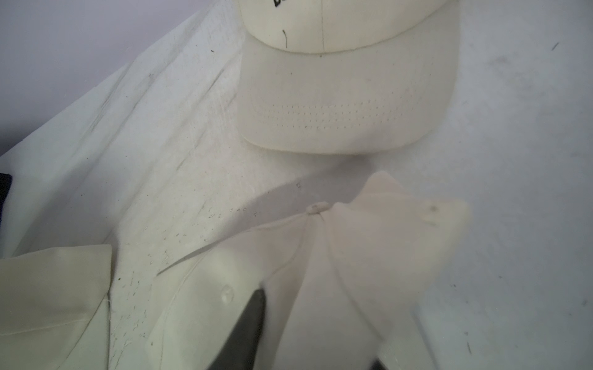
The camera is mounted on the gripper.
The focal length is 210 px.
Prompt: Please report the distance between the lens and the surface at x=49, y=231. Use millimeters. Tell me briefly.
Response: Relative to the camera, the surface at x=49, y=231 sits at a depth of 253 mm.

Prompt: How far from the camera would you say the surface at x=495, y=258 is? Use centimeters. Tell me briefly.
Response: From where the picture was taken, the surface at x=495, y=258 is about 11.5 cm away.

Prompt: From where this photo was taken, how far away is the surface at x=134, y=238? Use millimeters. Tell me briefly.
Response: From where the picture was taken, the surface at x=134, y=238 is about 206 mm away.

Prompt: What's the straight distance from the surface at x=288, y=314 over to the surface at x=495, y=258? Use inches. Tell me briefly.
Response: The estimated distance from the surface at x=495, y=258 to the surface at x=288, y=314 is 4.7 in.

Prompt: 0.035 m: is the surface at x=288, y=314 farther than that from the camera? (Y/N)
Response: Y

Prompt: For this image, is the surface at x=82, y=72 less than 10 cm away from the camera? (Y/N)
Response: N

